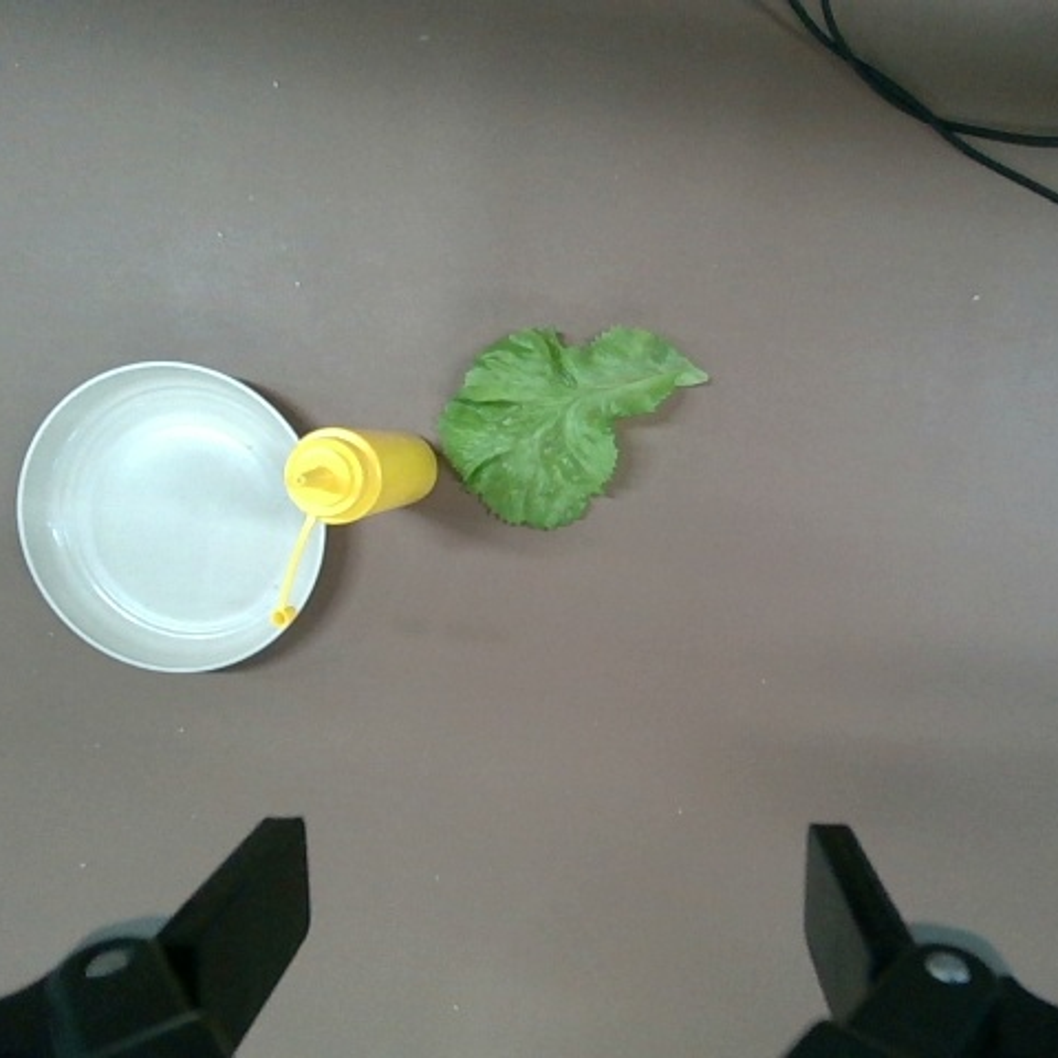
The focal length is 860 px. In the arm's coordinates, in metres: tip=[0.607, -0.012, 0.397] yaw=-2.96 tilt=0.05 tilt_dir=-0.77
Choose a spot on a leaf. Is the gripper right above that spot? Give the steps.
Leaf: at (530, 424)
Spot straight below the gripper: (616, 577)
Error right in the image ≈ -0.054 m
Error up in the image ≈ 0.100 m
Image right, in the arm's axes = (cos(yaw), sin(yaw)) = (cos(-2.96), sin(-2.96)) = (-0.984, -0.181)
Image up, in the arm's axes = (-sin(yaw), cos(yaw)) = (0.181, -0.984)
Move = error right * image right + error up * image up = -0.054 * (-0.984, -0.181) + 0.100 * (0.181, -0.984) = (0.071, -0.089) m
New position = tip + move = (0.607, -0.012) + (0.071, -0.089) = (0.678, -0.101) m
Distance to move = sqrt(0.071^2 + (-0.089)^2) = 0.114 m
Lined up (within 0.02 m)? 0.114 >= 0.02, so no
